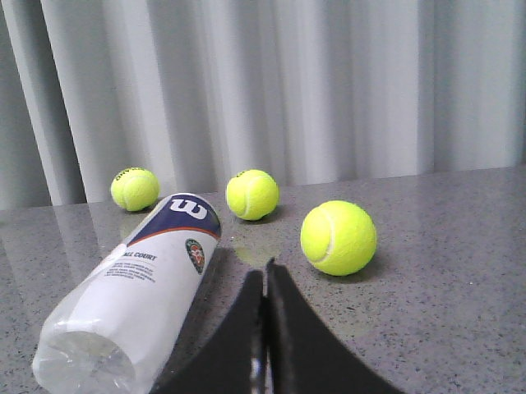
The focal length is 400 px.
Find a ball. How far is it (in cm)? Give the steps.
Pixel: (339, 230)
Edge pixels: (300, 238), (376, 238)
Span in the image = 376 − 300 = 76 px
Real span ≈ 6.4 cm
Depth = focal length × real span ÷ span in the image = 400 × 6.4 ÷ 76 = 33.7 cm
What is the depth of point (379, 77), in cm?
61.6
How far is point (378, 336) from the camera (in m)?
0.267
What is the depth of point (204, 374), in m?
0.067
